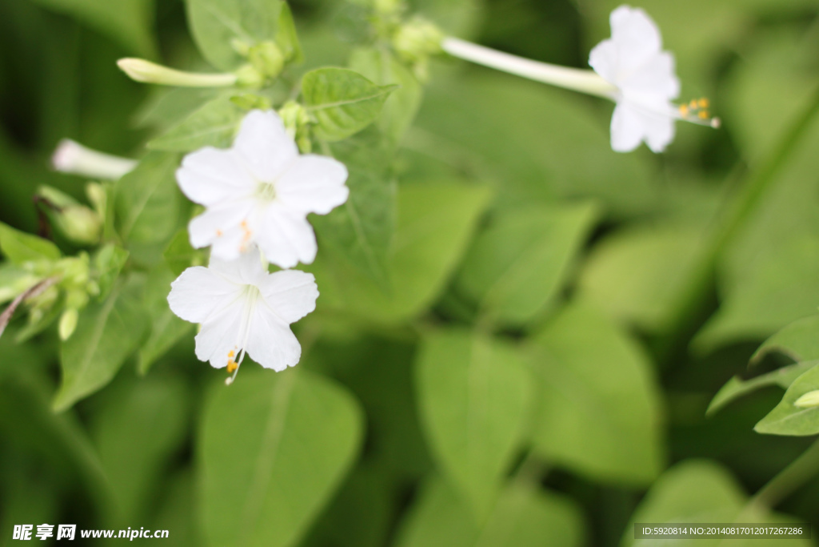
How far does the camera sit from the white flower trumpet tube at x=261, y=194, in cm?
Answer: The white flower trumpet tube at x=261, y=194 sits about 12.2 cm away.
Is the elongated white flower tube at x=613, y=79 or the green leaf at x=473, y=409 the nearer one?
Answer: Looks like the elongated white flower tube.
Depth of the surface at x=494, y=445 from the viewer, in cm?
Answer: It's roughly 16.2 cm from the lens.
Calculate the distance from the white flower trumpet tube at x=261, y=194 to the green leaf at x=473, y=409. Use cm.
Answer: Approximately 7.3 cm.
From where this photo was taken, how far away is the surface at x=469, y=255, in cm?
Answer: The depth is 19.0 cm.
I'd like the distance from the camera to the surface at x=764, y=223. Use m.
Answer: Roughly 0.222 m.
